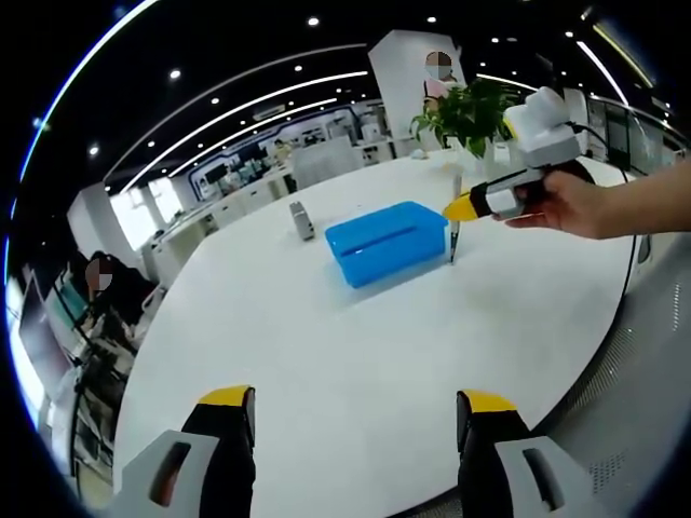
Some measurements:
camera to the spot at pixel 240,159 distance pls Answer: around 417.5 cm
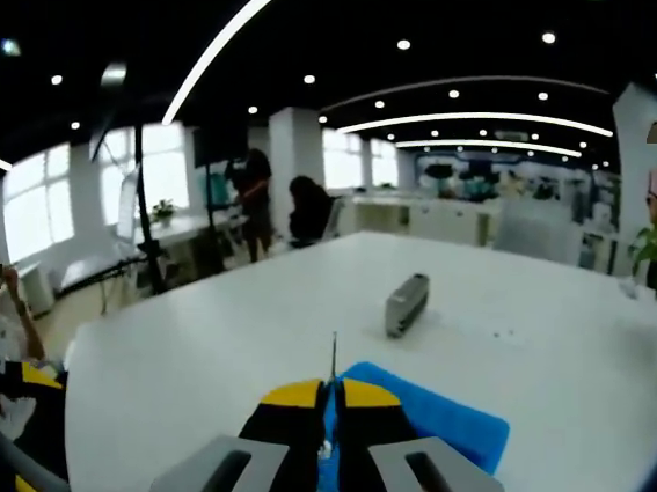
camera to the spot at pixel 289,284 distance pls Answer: around 59.2 cm
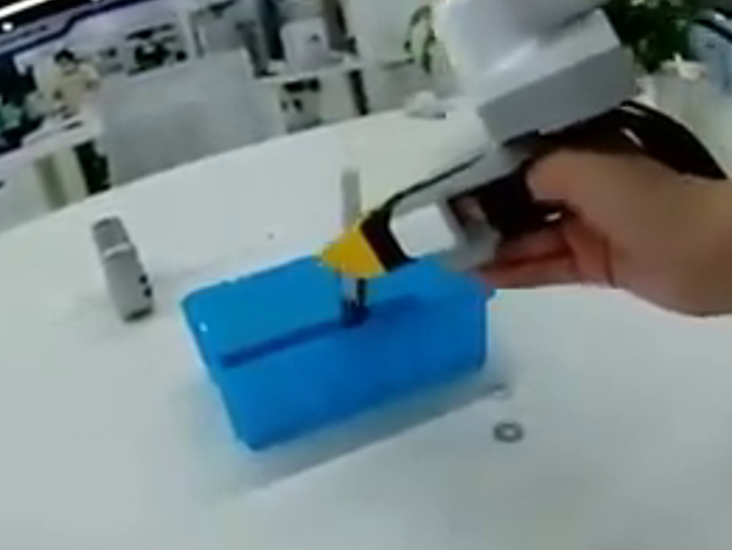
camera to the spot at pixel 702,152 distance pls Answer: around 22.3 cm
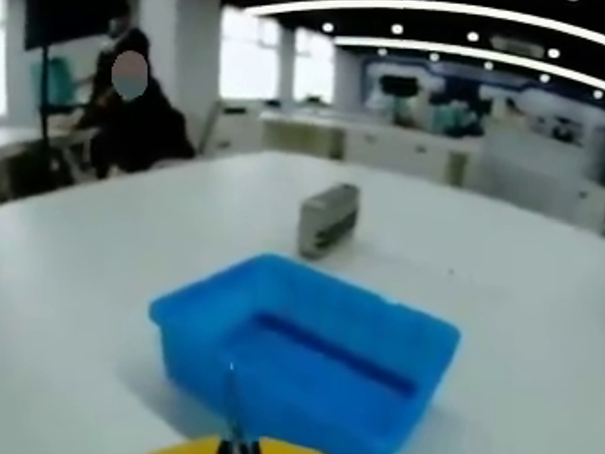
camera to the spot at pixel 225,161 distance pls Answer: around 100.0 cm
